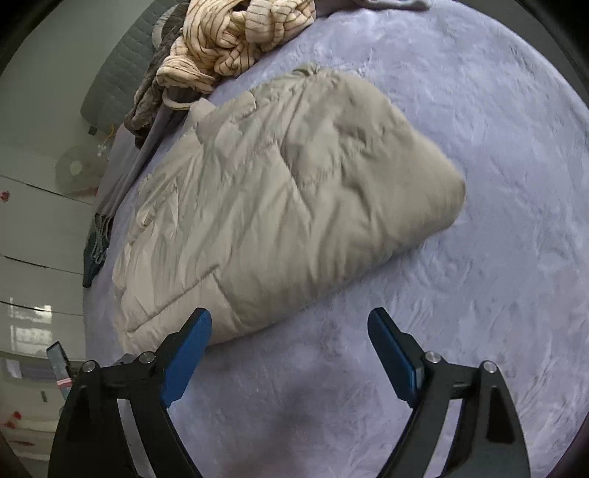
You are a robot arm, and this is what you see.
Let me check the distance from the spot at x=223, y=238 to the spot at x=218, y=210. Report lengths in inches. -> 1
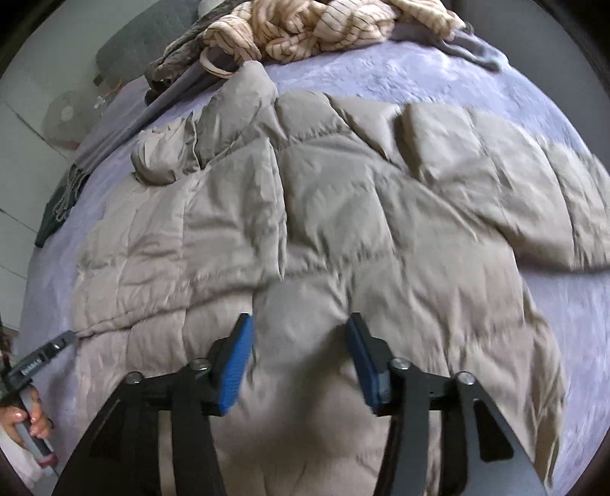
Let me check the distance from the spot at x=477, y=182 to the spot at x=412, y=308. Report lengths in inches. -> 4
